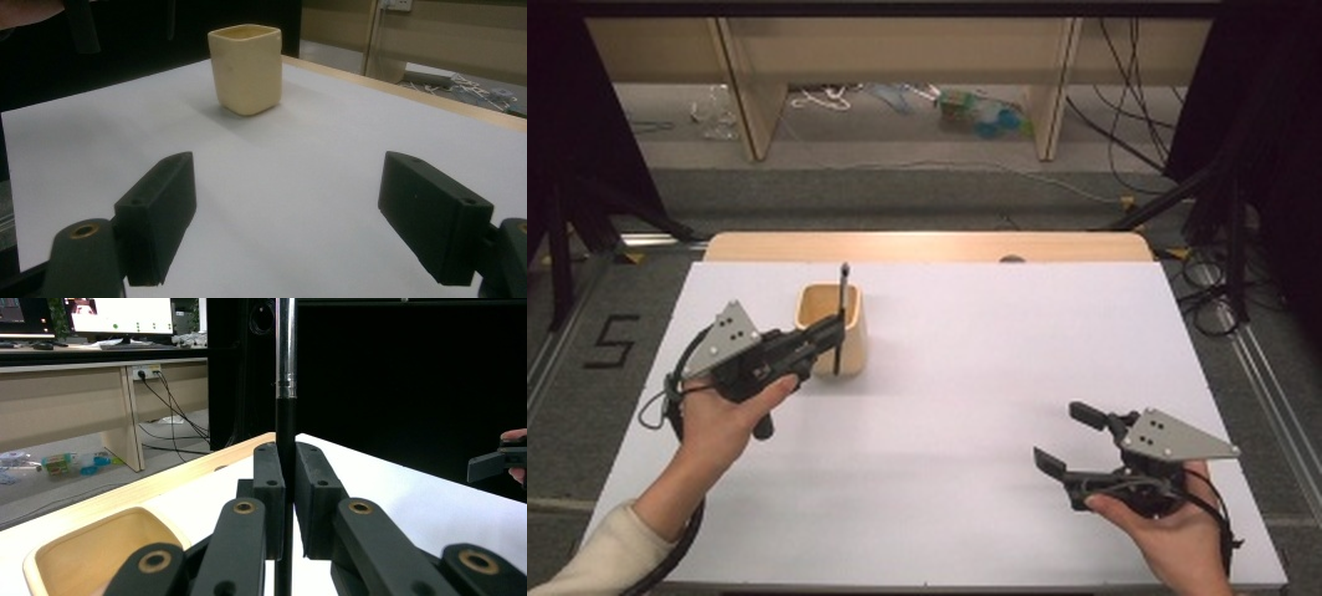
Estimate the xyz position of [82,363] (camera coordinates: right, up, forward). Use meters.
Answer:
(-0.670, 0.311, 0.990)

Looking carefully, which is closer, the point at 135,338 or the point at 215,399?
the point at 215,399

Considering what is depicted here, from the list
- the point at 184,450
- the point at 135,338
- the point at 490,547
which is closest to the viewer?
the point at 490,547

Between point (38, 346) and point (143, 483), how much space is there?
1438mm

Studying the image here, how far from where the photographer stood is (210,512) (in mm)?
393

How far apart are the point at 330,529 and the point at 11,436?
67.72 inches

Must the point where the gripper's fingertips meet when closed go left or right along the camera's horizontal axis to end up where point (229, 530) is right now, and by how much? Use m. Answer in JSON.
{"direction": "left", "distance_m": 0.018}

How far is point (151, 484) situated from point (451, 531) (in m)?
0.487

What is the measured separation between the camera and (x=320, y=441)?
0.660 metres

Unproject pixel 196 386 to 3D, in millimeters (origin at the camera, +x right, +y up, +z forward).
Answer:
(-451, 408, 1821)

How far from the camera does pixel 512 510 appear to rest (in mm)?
432

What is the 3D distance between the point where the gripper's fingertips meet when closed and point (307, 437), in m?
0.567

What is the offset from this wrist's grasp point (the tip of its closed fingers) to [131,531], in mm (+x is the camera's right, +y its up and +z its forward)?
(-121, -64, 112)

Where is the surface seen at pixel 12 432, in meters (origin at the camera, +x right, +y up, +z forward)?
(-1.198, 0.069, 1.280)

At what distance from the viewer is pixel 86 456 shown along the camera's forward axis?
1916 mm

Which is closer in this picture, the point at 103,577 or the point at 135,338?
the point at 103,577

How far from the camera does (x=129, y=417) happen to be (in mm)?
1605

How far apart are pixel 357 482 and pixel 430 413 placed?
71.9 cm

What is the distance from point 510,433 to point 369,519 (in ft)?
1.124

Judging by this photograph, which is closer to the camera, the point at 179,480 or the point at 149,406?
the point at 179,480

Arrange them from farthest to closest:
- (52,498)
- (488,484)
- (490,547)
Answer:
(52,498)
(488,484)
(490,547)

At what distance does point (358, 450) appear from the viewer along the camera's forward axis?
1.238 metres

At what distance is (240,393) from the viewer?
1492mm

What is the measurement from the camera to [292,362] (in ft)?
0.322

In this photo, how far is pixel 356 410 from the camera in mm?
1196

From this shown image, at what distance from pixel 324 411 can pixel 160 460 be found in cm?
120.8

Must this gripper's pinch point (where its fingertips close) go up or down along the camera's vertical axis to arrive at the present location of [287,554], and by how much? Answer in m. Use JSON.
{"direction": "down", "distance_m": 0.037}
